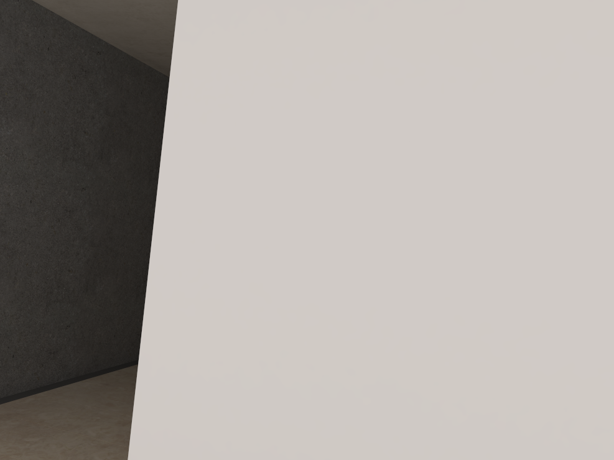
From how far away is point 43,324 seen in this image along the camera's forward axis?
148 inches

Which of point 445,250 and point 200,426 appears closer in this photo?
point 445,250

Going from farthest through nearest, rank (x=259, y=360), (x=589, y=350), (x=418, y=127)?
(x=259, y=360), (x=418, y=127), (x=589, y=350)

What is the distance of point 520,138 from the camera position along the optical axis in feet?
4.73

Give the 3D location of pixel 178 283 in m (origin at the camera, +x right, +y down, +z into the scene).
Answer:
(-0.41, 0.17, 1.75)

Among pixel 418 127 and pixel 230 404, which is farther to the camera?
pixel 230 404

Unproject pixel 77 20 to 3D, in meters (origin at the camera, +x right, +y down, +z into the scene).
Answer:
(-1.54, -1.41, 3.71)

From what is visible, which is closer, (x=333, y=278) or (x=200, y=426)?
(x=333, y=278)

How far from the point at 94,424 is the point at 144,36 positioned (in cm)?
258

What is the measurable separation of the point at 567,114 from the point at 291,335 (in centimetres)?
96

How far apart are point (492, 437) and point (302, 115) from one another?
103cm

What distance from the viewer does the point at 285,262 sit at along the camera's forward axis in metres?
1.64

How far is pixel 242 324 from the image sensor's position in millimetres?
1671

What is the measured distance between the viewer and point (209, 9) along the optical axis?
1766mm

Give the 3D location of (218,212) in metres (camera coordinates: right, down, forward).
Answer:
(-0.28, -0.06, 1.72)

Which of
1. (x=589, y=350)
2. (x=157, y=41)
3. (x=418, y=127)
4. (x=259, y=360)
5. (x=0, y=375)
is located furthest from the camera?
(x=157, y=41)

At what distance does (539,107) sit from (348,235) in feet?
2.00

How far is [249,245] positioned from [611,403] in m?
1.04

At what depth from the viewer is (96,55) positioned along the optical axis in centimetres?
400

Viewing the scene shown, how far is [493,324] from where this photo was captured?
4.73 ft

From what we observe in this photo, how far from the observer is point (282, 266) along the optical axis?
164cm

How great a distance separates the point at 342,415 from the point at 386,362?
20 centimetres

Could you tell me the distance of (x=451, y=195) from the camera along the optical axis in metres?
1.49
